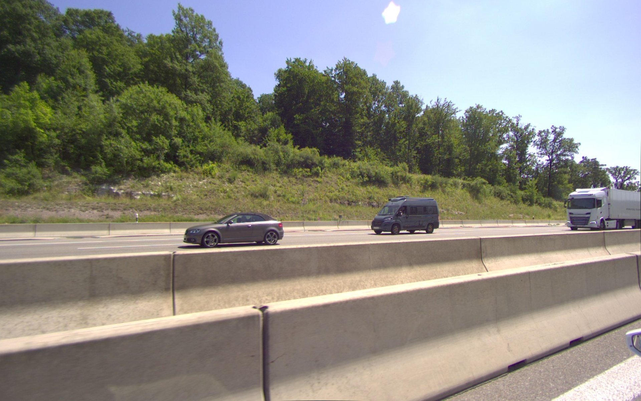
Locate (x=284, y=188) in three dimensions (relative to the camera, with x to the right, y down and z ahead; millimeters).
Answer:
(-4252, -1469, 36128)

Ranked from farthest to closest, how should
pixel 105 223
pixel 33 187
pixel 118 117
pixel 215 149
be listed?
pixel 215 149, pixel 118 117, pixel 33 187, pixel 105 223

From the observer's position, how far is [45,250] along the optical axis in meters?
11.7

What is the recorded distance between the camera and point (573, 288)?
410 cm

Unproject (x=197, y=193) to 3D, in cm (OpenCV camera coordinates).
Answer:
(-1143, -77, 2996)

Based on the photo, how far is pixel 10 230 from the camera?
59.7 feet

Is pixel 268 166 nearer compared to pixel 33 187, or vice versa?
pixel 33 187

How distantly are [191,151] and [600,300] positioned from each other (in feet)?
115

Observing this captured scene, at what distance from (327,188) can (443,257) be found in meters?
33.4

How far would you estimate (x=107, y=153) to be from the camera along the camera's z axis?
92.1ft

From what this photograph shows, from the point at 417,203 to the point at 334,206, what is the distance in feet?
43.8

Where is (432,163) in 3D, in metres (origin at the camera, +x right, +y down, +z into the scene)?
(22.07, -7.65, 66.04)

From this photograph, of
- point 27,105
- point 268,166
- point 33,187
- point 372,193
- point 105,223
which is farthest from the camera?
point 372,193

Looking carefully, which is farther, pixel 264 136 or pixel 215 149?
pixel 264 136

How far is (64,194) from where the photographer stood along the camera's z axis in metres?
25.1

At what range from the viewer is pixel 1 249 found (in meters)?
12.0

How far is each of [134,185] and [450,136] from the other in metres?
64.4

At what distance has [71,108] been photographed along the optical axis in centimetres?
3061

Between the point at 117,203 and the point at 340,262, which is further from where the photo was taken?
the point at 117,203

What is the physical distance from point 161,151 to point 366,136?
48558 millimetres

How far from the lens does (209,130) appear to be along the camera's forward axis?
36.6m

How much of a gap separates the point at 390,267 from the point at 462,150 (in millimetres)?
76953

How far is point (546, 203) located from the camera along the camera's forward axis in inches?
2436
